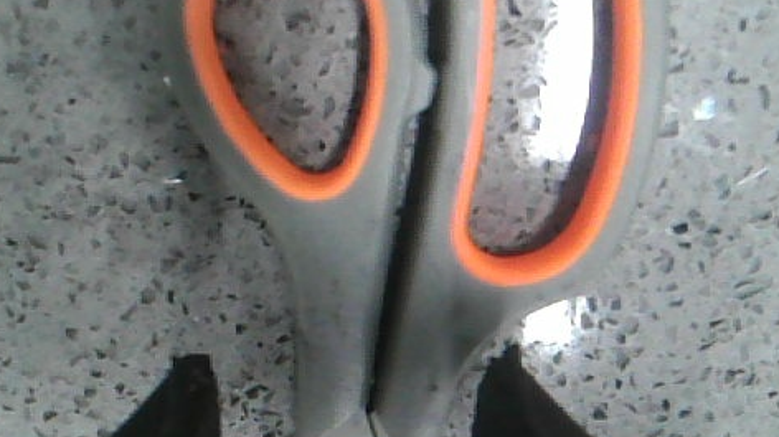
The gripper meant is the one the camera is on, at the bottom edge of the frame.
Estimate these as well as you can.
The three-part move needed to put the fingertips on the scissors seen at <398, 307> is one centimetre right, one centimetre up and two centimetres forward.
